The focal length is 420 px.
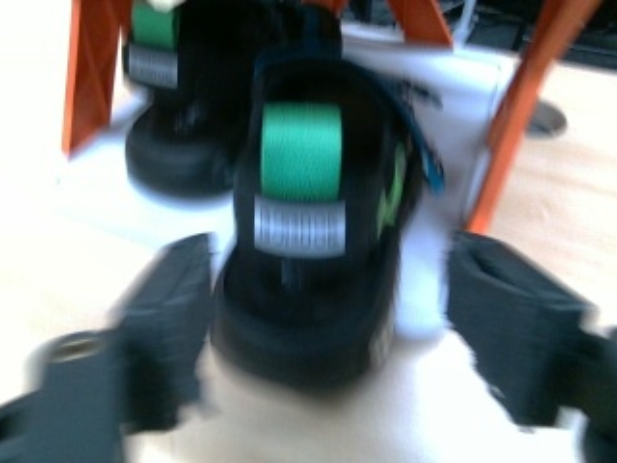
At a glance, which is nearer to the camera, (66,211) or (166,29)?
(166,29)

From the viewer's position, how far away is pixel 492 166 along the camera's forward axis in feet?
0.583

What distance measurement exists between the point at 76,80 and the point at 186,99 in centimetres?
7.5

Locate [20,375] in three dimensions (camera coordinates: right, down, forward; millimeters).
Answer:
(-124, 62, 176)

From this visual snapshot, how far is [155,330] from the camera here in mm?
66

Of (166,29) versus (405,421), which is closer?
(405,421)

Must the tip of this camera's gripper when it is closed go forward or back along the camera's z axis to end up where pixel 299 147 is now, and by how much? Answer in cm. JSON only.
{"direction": "forward", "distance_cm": 2.1}

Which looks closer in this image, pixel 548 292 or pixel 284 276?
pixel 548 292

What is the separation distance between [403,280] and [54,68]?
33.8cm

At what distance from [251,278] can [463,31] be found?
6.584ft

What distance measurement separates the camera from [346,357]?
14.3 cm

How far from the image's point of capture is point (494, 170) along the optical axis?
178 mm

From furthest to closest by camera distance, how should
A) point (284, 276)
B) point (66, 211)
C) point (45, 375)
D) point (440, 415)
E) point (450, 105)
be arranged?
point (450, 105) → point (66, 211) → point (440, 415) → point (284, 276) → point (45, 375)

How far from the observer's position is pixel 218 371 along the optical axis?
0.177m

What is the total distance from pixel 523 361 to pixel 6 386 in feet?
0.647

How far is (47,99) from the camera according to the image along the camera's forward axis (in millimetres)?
314

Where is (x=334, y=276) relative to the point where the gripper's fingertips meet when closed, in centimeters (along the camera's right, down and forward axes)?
(0.4, 0.9, 3.4)

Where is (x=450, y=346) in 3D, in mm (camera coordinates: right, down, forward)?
(62, 50, 186)

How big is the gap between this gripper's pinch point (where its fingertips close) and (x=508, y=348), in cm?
5.0

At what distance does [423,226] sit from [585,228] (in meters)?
0.093

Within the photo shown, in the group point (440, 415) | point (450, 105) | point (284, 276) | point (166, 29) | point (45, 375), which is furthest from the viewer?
point (450, 105)

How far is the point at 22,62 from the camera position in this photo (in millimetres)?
351

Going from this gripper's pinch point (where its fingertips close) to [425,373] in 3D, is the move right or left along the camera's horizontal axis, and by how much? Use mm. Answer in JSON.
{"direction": "right", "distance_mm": 44}

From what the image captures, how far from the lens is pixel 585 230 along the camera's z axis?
0.752 feet

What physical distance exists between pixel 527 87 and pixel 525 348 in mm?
137

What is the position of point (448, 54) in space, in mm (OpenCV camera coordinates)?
(111, -140, 335)

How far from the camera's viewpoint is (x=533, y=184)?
253 millimetres
